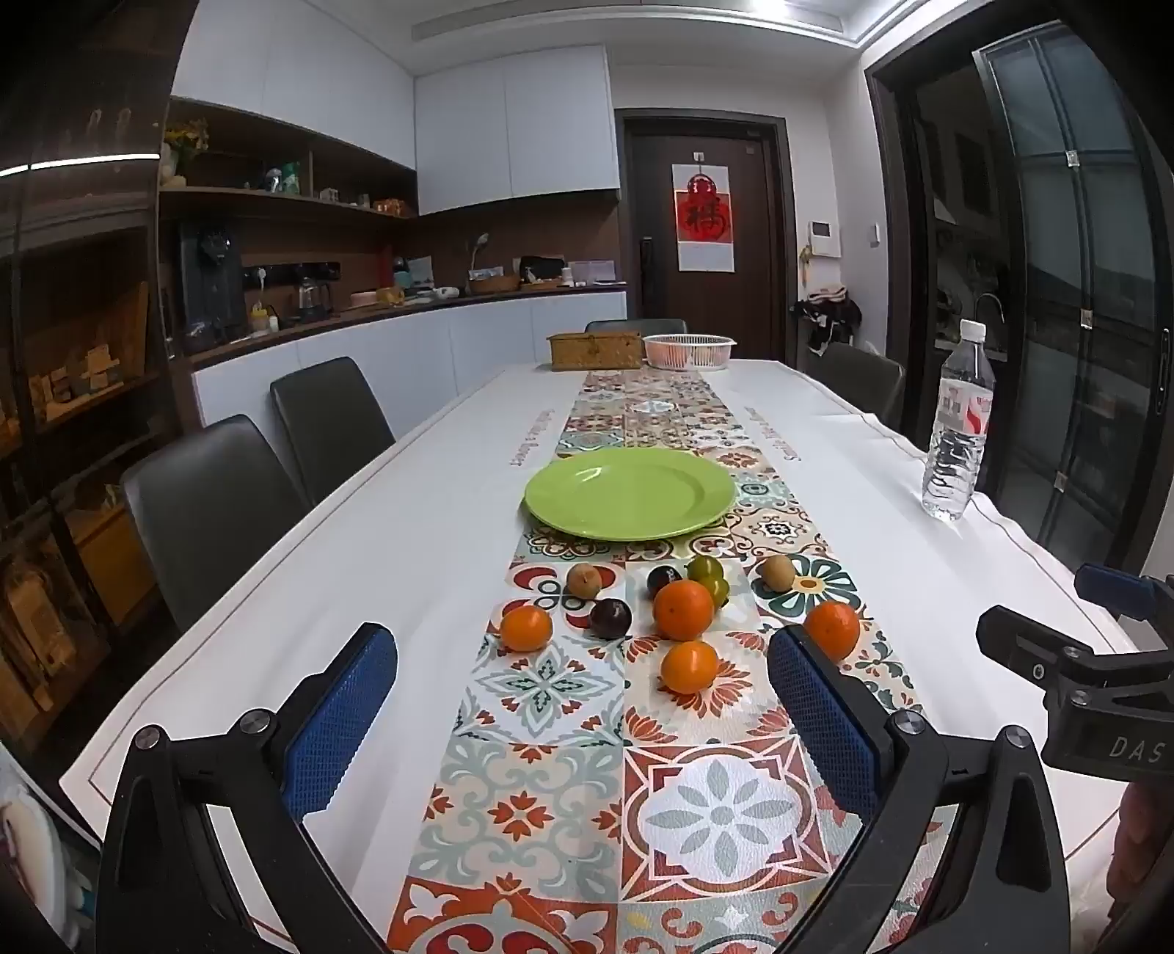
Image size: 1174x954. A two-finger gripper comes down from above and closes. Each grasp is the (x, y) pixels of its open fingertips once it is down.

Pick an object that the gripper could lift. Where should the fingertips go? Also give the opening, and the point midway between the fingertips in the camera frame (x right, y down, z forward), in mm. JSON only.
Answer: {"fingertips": [[540, 589], [629, 594]], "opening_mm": 69, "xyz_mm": [2, 71, 339]}

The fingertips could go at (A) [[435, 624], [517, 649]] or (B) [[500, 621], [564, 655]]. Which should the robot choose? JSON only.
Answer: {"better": "B", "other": "finger_hits_object"}

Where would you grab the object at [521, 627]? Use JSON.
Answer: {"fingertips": [[486, 627], [577, 649]]}

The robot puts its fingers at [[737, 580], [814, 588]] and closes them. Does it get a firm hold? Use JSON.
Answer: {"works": true}

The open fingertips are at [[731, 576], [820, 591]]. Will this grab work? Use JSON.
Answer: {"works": true}

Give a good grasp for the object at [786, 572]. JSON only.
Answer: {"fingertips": [[748, 578], [804, 584]]}

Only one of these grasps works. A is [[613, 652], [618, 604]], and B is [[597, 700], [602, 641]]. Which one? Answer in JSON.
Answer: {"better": "A", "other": "misses"}

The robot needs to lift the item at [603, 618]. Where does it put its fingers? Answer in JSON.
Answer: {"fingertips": [[577, 641], [633, 605]]}

